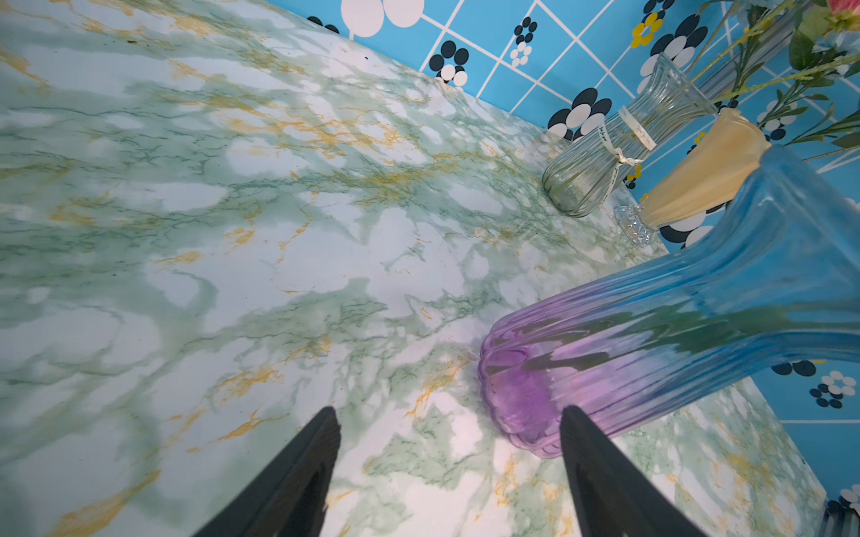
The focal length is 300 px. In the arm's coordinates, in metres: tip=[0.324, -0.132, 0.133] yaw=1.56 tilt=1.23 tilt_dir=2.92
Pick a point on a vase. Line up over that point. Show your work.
Vase: at (628, 354)
Where the gripper would land: (338, 468)
Gap right in the picture ≈ 0.111 m
Gap up in the picture ≈ 0.042 m
Picture right, in the arm's axes = (cos(yaw), sin(yaw)) = (cos(1.56), sin(1.56)) = (0.011, 1.000)
Picture up, in the arm's axes = (-sin(yaw), cos(yaw)) = (-1.000, 0.011)
Move = gap right * picture right + gap up * picture up = 0.111 * (0.011, 1.000) + 0.042 * (-1.000, 0.011) = (-0.041, 0.111) m
Target = tip + move = (0.324, -0.132) + (-0.041, 0.111) = (0.283, -0.021) m
Distance to move = sqrt((-0.041)^2 + 0.111^2) = 0.118 m
Lined up before moving (within 0.02 m)? 0.118 >= 0.02, so no
